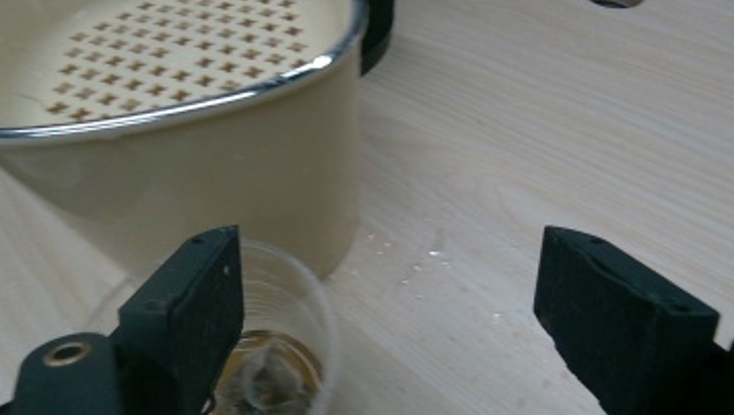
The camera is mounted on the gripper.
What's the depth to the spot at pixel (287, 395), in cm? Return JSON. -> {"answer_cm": 15.5}
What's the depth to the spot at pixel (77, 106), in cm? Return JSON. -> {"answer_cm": 16.3}
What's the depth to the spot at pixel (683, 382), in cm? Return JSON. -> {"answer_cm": 6.8}
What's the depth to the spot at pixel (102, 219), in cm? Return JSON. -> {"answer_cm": 15.1}
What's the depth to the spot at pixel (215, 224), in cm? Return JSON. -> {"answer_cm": 15.8}
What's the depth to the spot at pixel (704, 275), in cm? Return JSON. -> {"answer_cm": 23.0}
